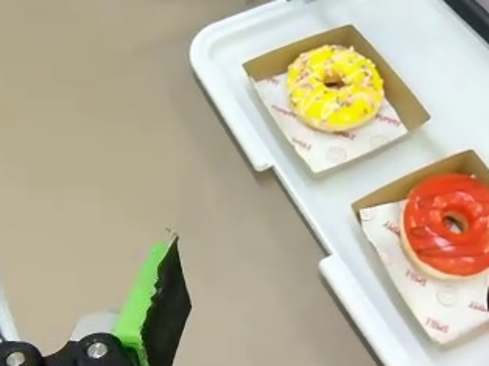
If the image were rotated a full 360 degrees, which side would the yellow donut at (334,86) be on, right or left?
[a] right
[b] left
a

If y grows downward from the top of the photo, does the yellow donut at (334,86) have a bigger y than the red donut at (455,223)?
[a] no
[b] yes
a

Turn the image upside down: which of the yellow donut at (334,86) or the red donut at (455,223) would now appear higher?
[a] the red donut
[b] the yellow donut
a

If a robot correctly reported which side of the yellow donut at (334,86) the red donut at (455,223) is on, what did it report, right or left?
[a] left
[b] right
b

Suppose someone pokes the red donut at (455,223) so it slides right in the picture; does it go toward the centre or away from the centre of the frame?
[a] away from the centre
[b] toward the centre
a

